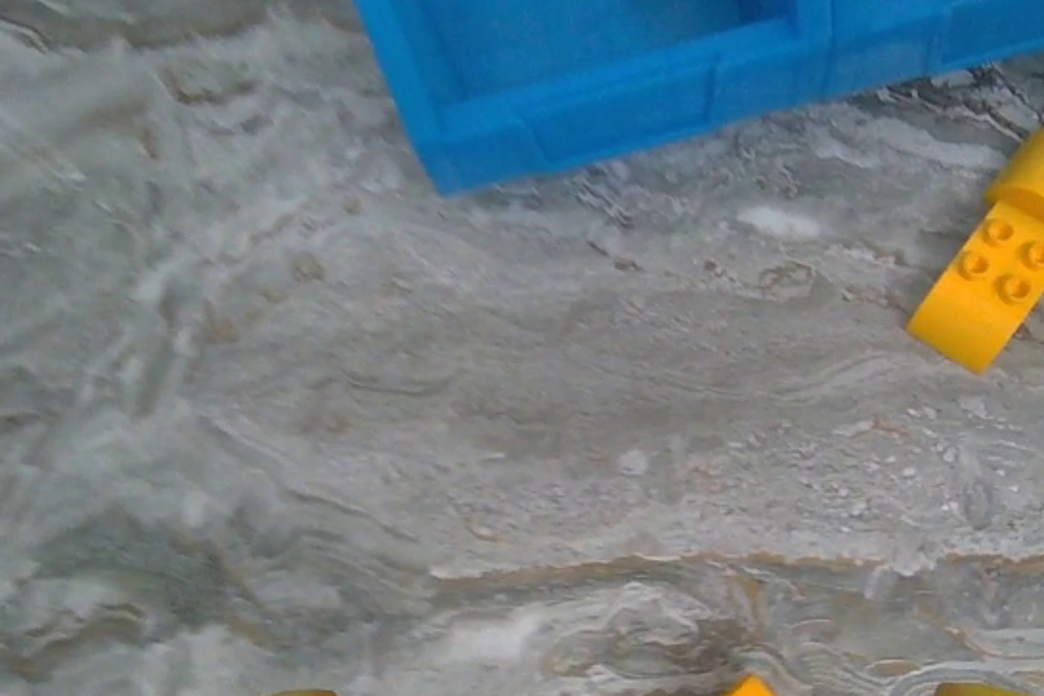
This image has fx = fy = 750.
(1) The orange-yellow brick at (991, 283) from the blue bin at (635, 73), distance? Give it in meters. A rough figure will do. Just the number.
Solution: 0.15
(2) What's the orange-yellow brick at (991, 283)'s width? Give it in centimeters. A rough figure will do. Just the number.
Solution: 3
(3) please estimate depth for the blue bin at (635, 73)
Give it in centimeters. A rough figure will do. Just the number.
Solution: 26
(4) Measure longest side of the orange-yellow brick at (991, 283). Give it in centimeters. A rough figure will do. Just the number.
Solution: 6
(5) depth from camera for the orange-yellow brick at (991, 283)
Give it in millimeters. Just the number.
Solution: 264
